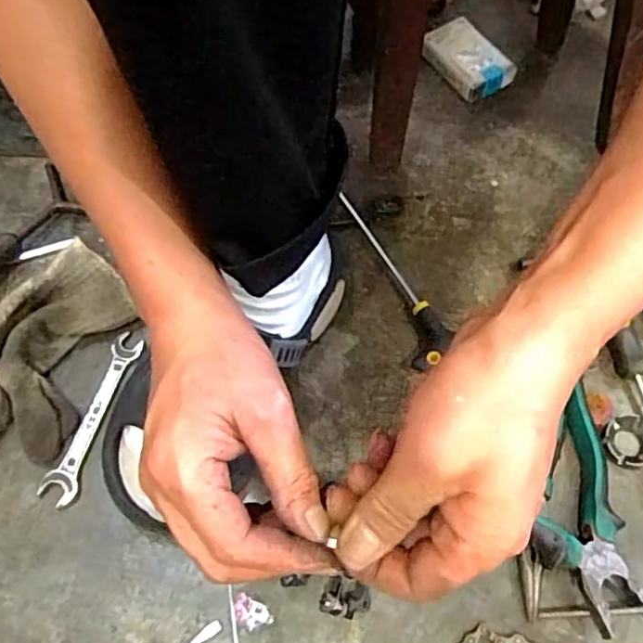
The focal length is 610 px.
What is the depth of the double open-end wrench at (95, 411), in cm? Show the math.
Edge pixels: (143, 329), (54, 507)
Physical size across the view ≈ 16.0 cm
Size in the image = sqrt((143 - 54)^2 + (507 - 329)^2) = 199 px
Distance from the camera = focal length * physical size / size in the image = 610 * 16.0 / 199 = 49.0 cm
